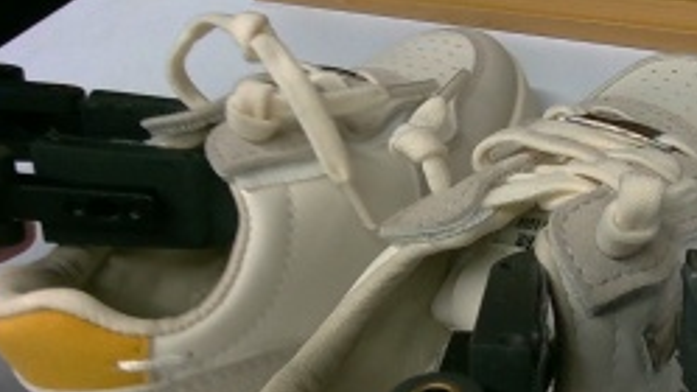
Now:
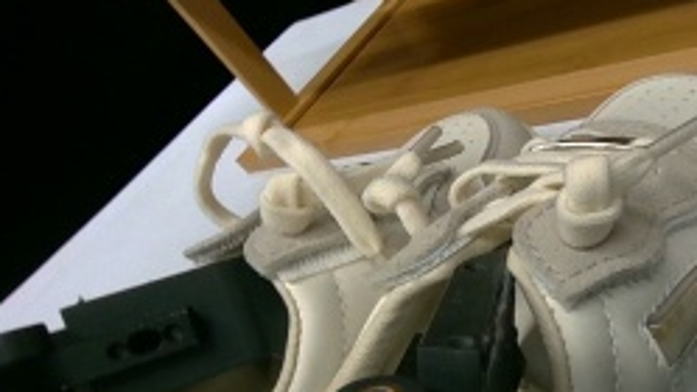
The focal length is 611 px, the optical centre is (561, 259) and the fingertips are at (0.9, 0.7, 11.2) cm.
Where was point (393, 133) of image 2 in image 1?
[416, 3]
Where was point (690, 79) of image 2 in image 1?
out of view
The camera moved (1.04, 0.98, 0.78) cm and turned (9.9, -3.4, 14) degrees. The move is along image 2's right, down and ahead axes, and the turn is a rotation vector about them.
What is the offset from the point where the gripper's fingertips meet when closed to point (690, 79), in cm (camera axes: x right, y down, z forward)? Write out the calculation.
Same point in image 1: out of view, so can't triangulate
Depth: about 16.6 cm
Right of the camera = (x - centre x) * depth / focal length = (690 - 561) * 16.6 / 611 = 3.5 cm
Down from the camera = (y - centre y) * depth / focal length = (79 - 259) * 16.6 / 611 = -4.9 cm
From the fingertips = (right, down, depth) - fingertips = (3.5, -4.9, 16.6) - (0.9, 0.7, 11.2) = (2.6, -5.6, 5.4) cm
Would closing now pinch that exact spot? no
